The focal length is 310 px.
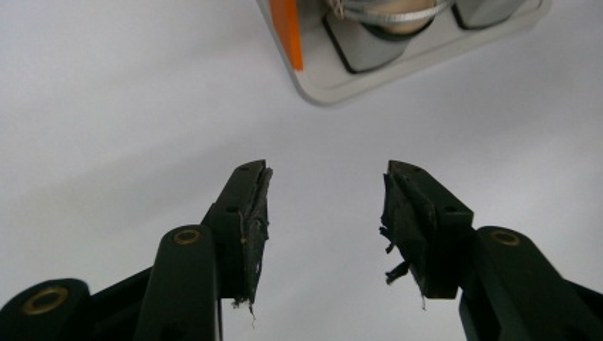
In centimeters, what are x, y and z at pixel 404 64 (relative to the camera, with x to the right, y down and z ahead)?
(8.0, -8.2, 23.8)

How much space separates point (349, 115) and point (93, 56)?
18.5 cm

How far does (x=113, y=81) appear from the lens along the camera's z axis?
0.692 ft

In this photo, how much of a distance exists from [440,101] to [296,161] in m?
0.130

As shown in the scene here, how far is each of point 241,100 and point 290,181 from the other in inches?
2.72

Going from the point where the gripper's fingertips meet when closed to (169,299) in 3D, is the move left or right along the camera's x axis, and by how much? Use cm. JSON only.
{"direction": "left", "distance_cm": 3.3}

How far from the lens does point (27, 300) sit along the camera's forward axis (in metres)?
0.056

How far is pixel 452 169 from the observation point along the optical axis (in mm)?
248

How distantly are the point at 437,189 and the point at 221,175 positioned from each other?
0.162m

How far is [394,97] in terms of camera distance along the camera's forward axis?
24.5 cm

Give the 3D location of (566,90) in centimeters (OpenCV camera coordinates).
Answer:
(23.8, -7.2, 27.5)

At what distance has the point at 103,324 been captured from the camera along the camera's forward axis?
0.063 m

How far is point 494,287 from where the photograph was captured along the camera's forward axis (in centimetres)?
6.0

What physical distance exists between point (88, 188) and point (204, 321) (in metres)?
0.198

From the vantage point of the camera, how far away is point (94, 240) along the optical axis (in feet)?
0.660

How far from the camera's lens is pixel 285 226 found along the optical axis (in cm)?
22.2

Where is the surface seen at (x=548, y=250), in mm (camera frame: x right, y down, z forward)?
(207, 67, 257)

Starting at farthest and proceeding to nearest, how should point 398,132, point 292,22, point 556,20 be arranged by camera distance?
point 556,20 → point 398,132 → point 292,22

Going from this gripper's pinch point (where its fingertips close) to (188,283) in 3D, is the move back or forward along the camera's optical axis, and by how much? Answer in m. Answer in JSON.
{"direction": "back", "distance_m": 0.055}

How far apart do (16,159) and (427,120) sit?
0.959 ft

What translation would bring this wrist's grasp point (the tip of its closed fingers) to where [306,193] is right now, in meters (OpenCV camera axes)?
(-0.006, 0.010, 0.113)

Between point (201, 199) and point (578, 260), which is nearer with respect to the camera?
point (201, 199)

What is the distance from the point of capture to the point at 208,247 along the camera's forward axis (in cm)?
6.8

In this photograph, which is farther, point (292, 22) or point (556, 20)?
point (556, 20)

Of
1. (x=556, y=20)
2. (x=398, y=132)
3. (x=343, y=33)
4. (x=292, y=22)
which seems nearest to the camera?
(x=292, y=22)

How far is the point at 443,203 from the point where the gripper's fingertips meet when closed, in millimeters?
44

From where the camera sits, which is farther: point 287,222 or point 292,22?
point 287,222
